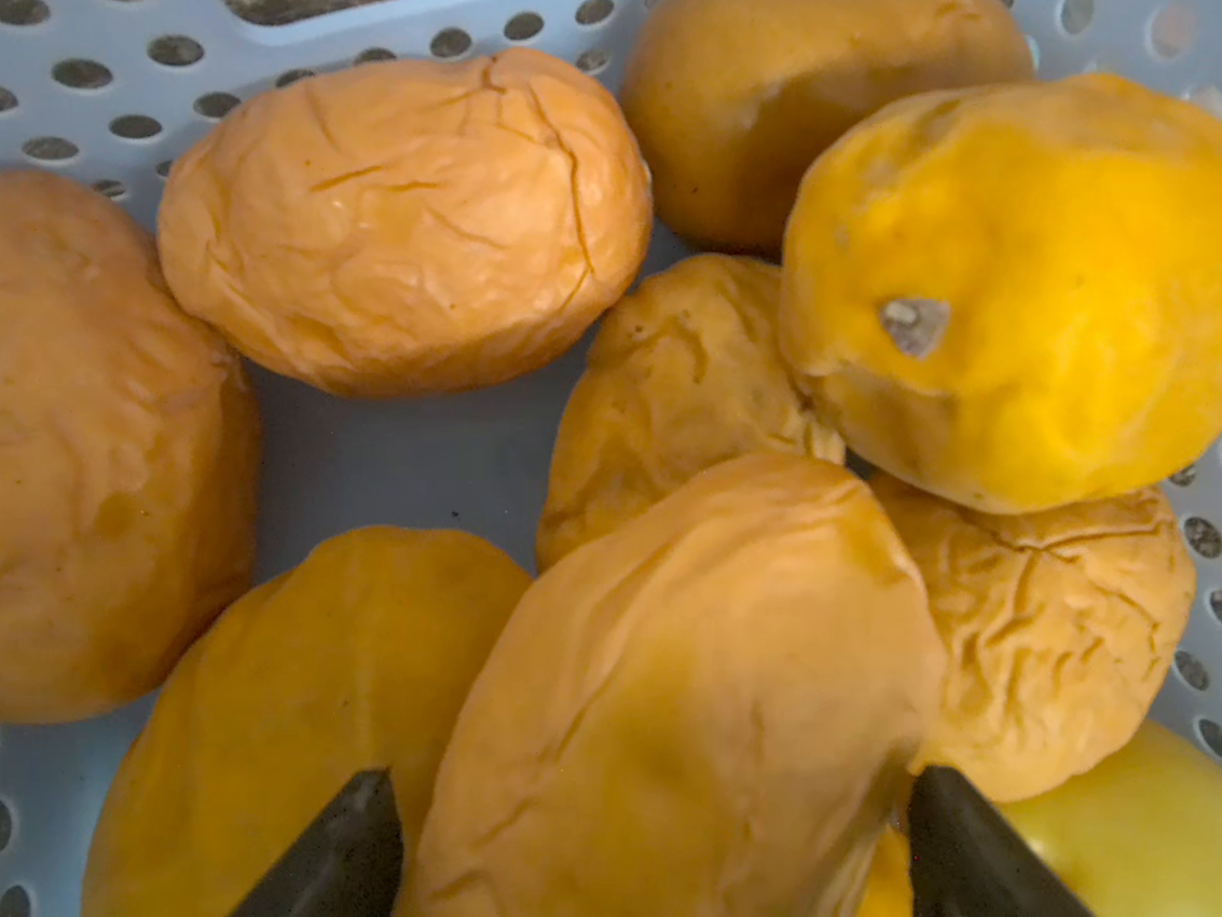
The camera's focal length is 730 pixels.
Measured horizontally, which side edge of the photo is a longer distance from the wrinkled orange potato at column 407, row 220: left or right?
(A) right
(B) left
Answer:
(A) right
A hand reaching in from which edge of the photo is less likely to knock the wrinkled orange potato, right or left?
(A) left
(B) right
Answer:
(B) right
